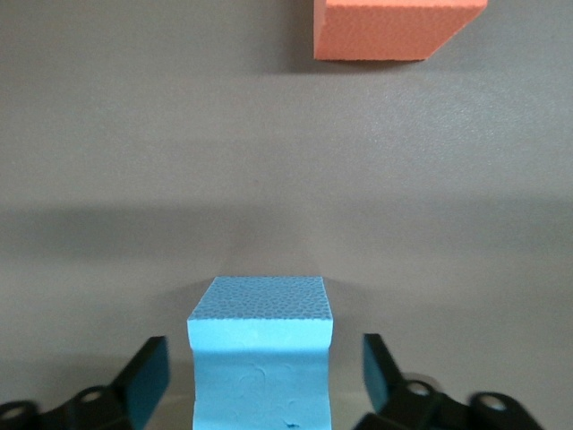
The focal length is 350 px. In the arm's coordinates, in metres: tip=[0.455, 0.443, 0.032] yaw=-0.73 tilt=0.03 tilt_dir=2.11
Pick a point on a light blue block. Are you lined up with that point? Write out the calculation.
Light blue block: at (260, 358)
Where the gripper would land: (265, 342)
Offset right in the image ≈ 0.000 m
Offset up in the image ≈ 0.006 m (measured parallel to the ground, though from here the point appears below the landing spot)
Image right, in the arm's axes = (cos(yaw), sin(yaw)) = (cos(-0.73), sin(-0.73)) = (0.745, -0.667)
Image up, in the arm's axes = (-sin(yaw), cos(yaw)) = (0.667, 0.745)
Move = offset right × image right + offset up × image up = 0.000 × (0.745, -0.667) + 0.006 × (0.667, 0.745) = (0.004, 0.004) m
Target = tip + move = (0.455, 0.443) + (0.004, 0.004) = (0.459, 0.447) m
Length of the move = √(0.004² + 0.004²) = 0.006 m
Lined up (within 0.02 m)? 0.006 < 0.02, so yes
